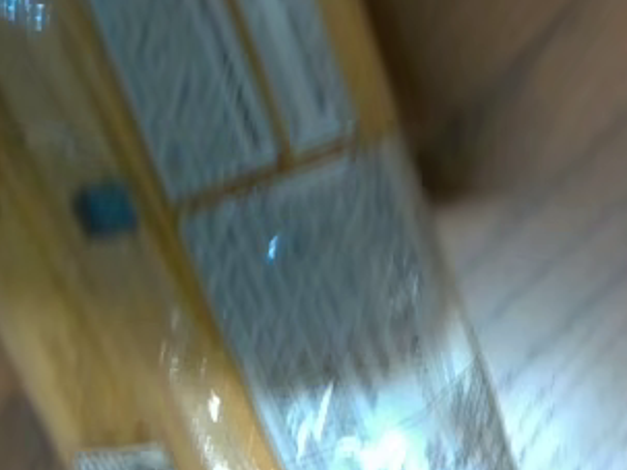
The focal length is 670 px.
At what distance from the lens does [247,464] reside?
11.7 centimetres

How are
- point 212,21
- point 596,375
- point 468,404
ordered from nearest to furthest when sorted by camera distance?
1. point 212,21
2. point 468,404
3. point 596,375

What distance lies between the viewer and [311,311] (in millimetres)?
110

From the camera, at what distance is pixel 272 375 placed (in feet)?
0.369

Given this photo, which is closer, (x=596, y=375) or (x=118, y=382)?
(x=118, y=382)

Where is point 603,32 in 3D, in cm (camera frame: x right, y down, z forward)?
(6.1, -4.2, 13.6)

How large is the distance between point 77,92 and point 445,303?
0.072 meters

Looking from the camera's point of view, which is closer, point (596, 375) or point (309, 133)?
point (309, 133)

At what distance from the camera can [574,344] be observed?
0.151m

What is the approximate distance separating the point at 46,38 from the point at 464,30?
8.0 centimetres

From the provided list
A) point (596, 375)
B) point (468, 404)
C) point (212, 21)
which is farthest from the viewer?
point (596, 375)

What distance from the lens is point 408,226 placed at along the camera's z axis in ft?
0.381

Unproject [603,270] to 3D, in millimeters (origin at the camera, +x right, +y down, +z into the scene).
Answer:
(65, 8, 147)

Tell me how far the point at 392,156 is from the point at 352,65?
0.017 m

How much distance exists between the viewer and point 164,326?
0.365ft

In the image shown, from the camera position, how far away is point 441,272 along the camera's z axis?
0.125 meters

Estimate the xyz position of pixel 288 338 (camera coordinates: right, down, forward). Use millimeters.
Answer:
(-4, 17, 111)

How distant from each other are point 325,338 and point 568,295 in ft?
0.217

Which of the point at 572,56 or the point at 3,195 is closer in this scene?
the point at 3,195

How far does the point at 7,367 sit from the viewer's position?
0.487 feet

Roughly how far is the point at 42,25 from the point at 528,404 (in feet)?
0.413

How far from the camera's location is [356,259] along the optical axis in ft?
0.362

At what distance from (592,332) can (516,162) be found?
0.143 feet
